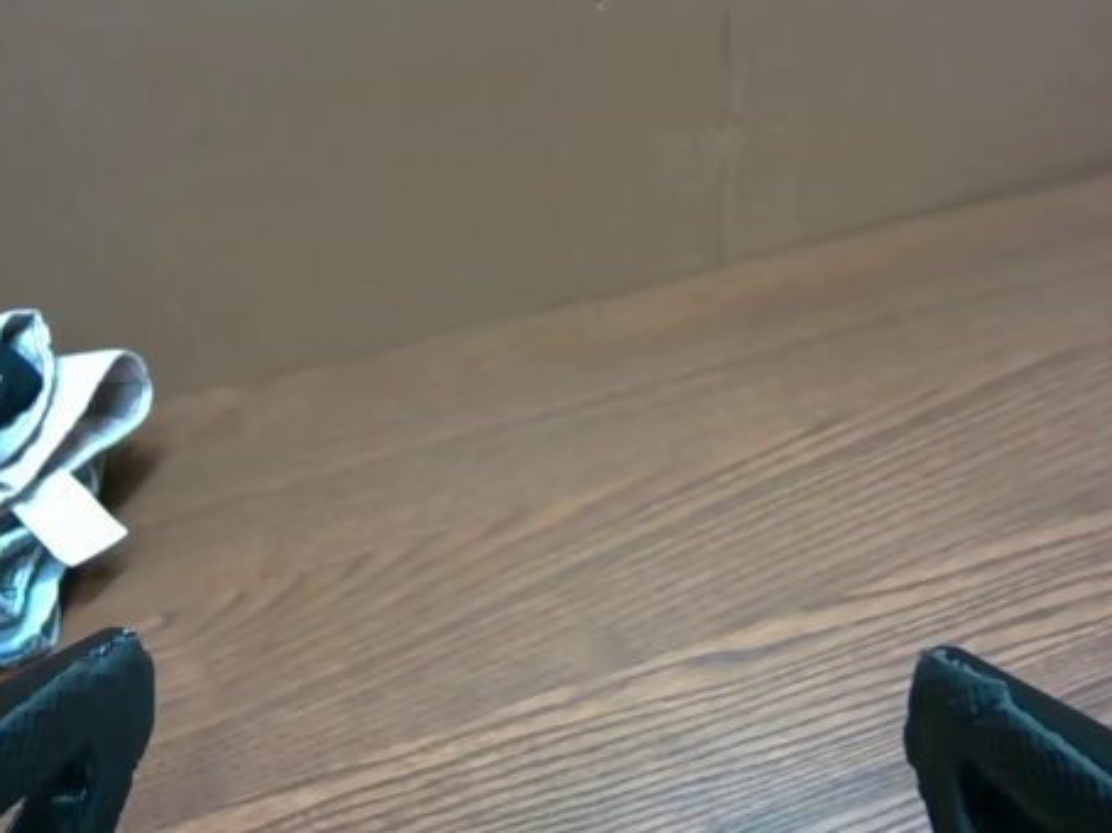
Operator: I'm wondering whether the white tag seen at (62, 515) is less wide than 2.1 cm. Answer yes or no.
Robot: No
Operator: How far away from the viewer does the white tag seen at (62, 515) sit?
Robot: 395 mm
